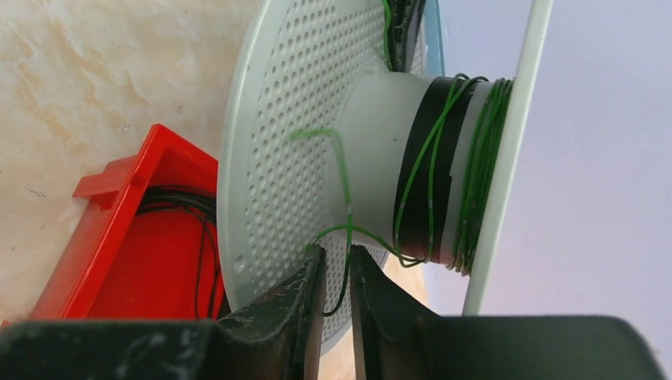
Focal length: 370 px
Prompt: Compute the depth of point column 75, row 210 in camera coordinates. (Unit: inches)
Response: 9.4 inches.

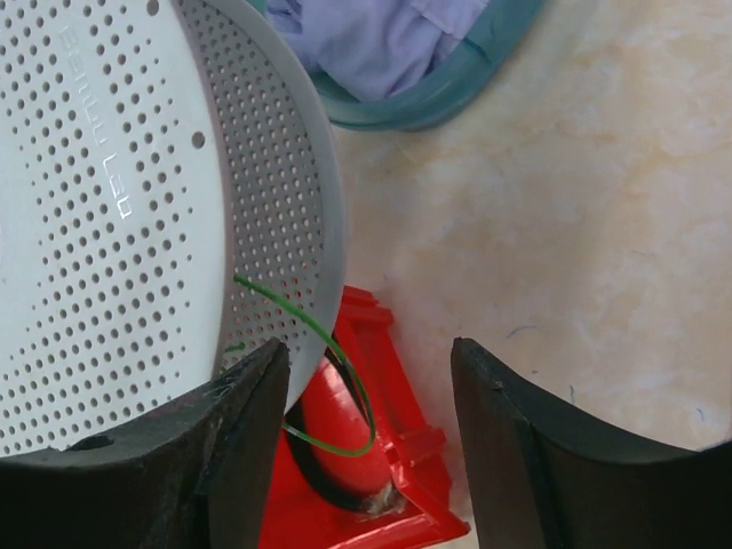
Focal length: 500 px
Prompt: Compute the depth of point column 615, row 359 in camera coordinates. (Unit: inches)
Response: 11.3 inches.

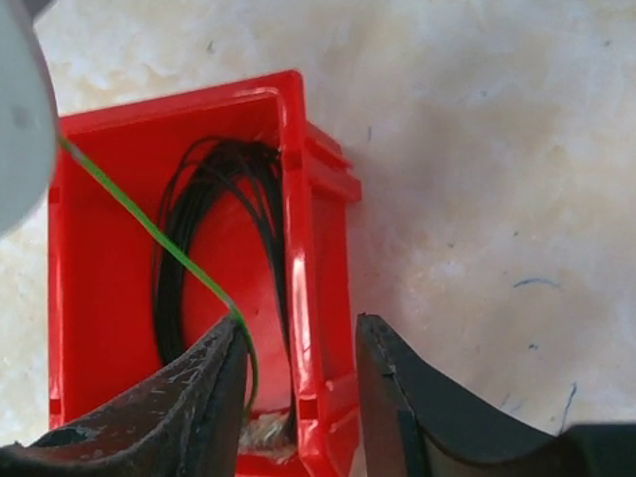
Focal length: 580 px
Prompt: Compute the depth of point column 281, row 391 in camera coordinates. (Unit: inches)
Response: 11.2 inches.

